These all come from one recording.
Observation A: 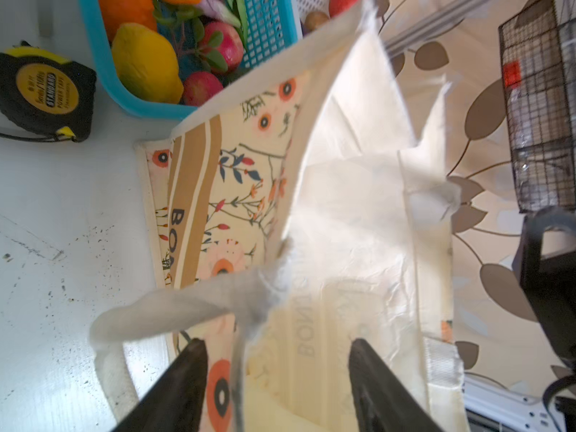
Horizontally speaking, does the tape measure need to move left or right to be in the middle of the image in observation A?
right
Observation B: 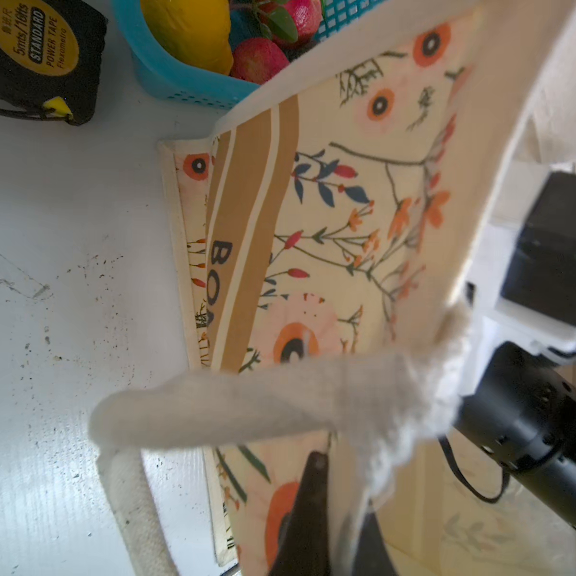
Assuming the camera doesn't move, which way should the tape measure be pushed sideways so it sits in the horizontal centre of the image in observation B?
right
